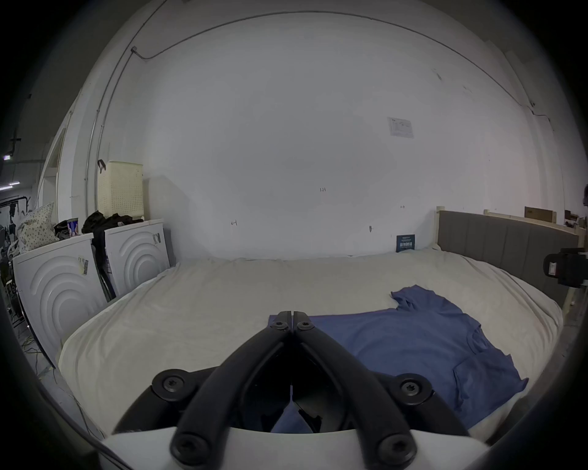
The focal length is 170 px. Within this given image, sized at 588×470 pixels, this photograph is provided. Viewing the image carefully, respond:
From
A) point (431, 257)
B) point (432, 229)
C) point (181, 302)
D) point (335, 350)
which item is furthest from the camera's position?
point (432, 229)

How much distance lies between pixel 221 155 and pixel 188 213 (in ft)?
1.714

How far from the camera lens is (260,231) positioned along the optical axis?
121.5cm

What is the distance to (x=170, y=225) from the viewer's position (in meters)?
1.249

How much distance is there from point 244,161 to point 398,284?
1192 millimetres

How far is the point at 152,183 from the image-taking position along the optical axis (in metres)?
1.190

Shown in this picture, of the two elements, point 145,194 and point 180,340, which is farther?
point 145,194

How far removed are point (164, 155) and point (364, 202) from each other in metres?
1.686

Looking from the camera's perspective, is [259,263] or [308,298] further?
[259,263]

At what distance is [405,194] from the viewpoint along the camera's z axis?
3.653 feet

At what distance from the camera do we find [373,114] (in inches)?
40.14

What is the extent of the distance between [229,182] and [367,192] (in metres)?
0.985

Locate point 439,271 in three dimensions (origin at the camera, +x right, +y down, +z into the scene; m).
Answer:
(0.746, 0.184, 0.686)

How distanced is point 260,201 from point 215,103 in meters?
0.930

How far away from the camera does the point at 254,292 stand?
699mm

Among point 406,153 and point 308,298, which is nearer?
point 308,298

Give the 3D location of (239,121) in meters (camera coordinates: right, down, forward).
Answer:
(-0.410, -0.853, 1.074)

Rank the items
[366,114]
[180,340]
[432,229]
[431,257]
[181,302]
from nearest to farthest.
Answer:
[180,340] < [181,302] < [431,257] < [366,114] < [432,229]

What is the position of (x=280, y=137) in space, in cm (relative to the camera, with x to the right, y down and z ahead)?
(-9.7, -68.7, 109.1)

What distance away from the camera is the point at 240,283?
783 millimetres

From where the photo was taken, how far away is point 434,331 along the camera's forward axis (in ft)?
1.124

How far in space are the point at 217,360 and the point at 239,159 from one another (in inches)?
46.70

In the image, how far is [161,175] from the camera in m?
1.174
